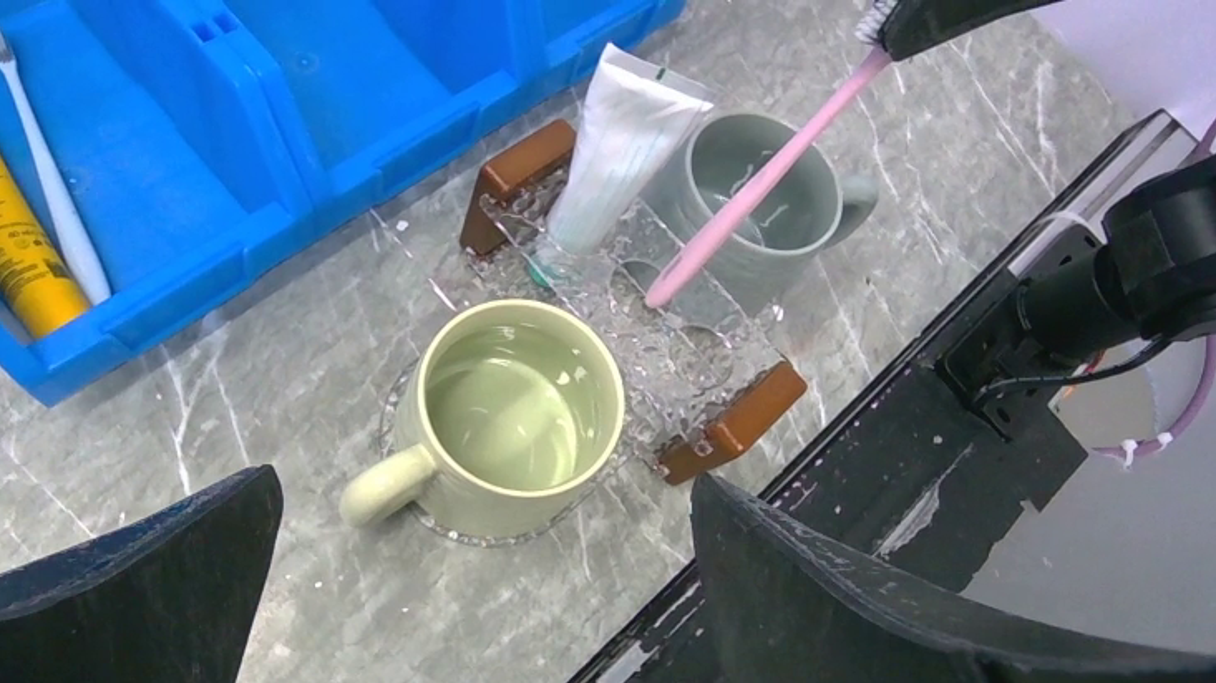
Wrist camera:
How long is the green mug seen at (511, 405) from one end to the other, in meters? about 0.124 m
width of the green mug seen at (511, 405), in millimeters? about 84 mm
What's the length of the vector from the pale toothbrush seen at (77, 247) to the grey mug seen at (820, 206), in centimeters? about 39.7 cm
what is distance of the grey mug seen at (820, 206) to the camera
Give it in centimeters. about 39.6 cm
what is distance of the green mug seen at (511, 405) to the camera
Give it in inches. about 15.6 in
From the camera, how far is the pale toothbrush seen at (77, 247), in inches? about 14.4 in
